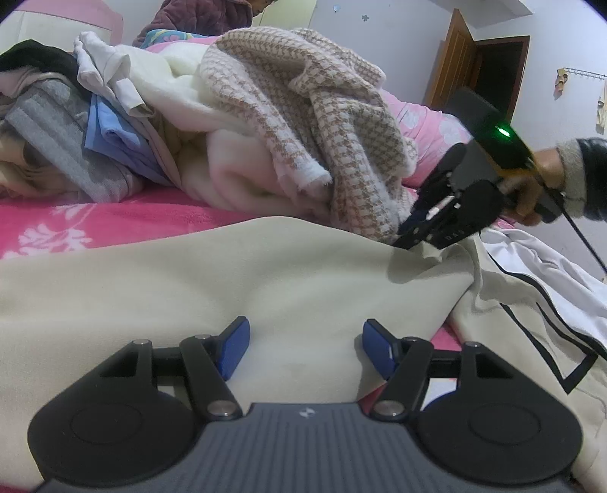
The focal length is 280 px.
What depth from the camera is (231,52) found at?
289 millimetres

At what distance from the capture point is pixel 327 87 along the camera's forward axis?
25.1 centimetres

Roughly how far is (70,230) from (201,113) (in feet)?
0.517

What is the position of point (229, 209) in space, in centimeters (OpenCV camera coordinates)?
(-7.7, -5.2, 27.3)

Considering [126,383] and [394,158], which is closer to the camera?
[126,383]

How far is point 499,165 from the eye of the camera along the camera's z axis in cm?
20.3

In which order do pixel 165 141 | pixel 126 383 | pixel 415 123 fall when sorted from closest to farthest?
pixel 126 383
pixel 165 141
pixel 415 123

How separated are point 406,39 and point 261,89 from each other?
2.548 meters

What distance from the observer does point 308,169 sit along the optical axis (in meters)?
0.224

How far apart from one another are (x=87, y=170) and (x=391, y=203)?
32.2cm

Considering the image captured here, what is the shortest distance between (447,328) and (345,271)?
3.66 inches

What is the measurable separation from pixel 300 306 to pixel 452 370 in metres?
0.105

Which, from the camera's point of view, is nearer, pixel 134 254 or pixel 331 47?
pixel 134 254

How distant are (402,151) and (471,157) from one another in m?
0.092

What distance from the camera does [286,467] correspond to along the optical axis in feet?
0.141

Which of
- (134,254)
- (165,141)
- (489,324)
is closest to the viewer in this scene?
(134,254)

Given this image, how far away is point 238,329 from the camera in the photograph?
0.415 feet

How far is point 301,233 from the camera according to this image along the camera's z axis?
0.691 ft

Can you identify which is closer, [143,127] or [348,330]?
[348,330]

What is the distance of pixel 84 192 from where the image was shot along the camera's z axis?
19.6cm

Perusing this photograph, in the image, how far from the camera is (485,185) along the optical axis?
21.4 centimetres

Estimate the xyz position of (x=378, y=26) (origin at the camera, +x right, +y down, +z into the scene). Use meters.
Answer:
(0.640, -2.091, 1.798)

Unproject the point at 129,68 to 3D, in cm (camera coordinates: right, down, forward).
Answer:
(-18.1, -19.7, 19.4)
